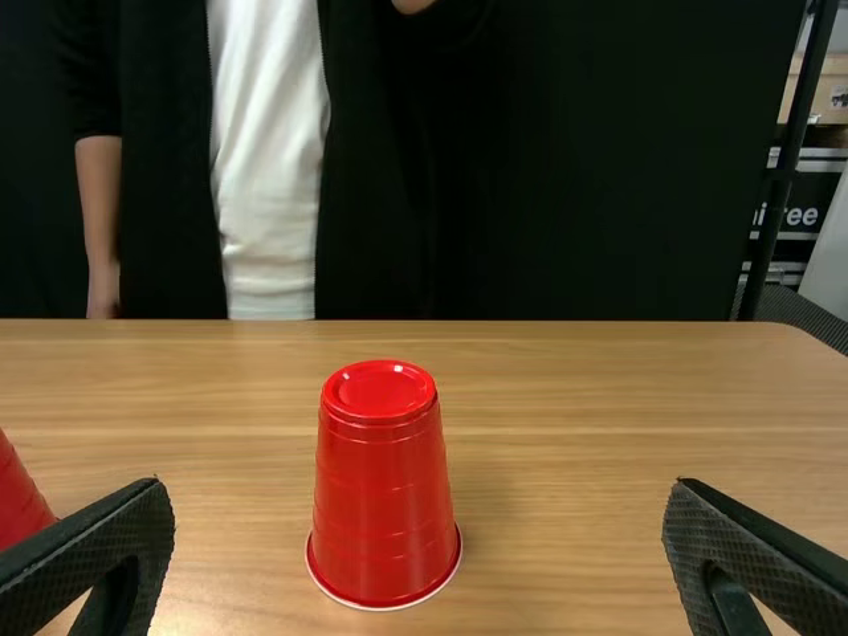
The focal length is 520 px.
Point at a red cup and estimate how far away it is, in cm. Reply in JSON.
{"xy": [384, 546], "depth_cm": 27.3}
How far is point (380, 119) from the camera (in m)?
0.592
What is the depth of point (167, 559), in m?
0.095
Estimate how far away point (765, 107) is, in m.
0.767
